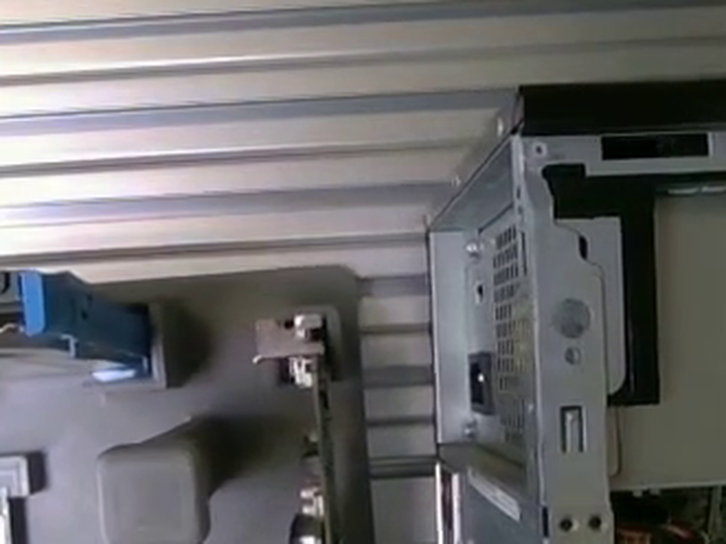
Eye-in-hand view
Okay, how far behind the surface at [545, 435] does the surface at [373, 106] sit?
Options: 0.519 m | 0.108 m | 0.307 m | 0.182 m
0.182 m
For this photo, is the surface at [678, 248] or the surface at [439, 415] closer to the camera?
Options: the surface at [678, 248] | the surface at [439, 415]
the surface at [678, 248]
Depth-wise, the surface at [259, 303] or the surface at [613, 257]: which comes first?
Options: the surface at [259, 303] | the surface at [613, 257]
the surface at [613, 257]
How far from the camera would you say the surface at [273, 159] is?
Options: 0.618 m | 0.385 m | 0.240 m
0.385 m
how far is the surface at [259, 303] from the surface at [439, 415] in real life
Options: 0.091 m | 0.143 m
0.091 m
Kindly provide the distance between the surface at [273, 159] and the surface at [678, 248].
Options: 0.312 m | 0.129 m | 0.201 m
0.201 m
